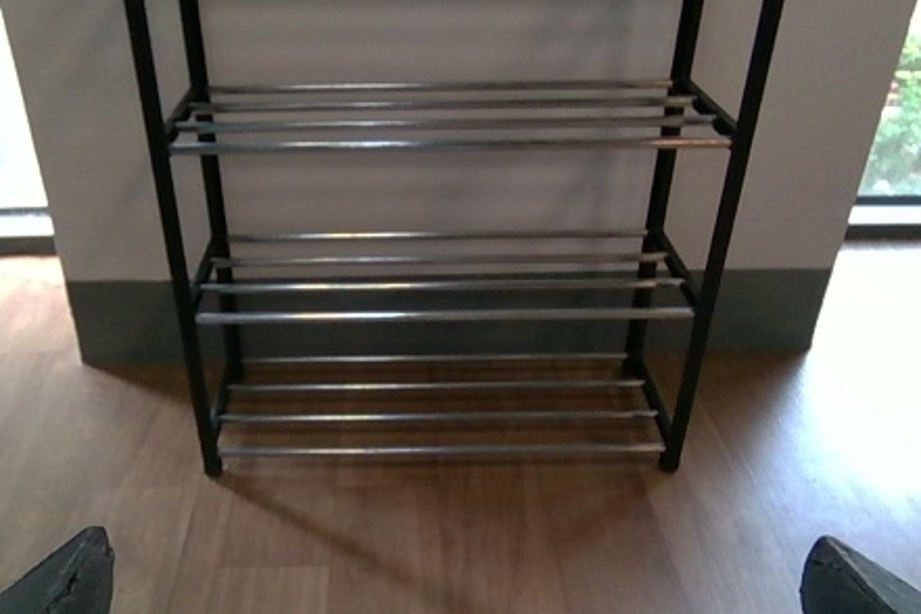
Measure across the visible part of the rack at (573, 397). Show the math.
True span ~ 49.5 cm
Opposite edges: (153, 167), (746, 167)
Span in the image = 746 - 153 = 593 px
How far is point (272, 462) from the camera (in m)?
0.90
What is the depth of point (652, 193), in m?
0.97
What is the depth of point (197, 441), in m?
0.93
